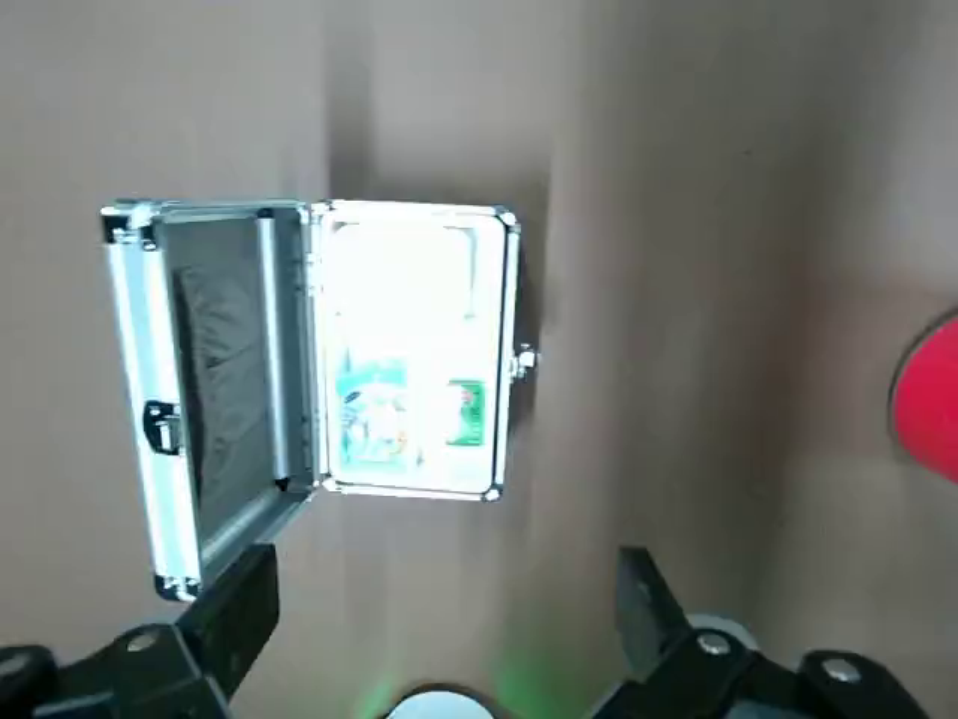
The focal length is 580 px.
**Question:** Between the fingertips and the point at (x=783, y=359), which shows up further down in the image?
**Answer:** the fingertips

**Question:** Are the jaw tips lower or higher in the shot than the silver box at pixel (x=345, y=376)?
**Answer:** lower

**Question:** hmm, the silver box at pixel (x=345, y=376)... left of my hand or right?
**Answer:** left

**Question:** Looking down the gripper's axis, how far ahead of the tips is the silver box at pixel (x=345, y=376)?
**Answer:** 35.4 centimeters

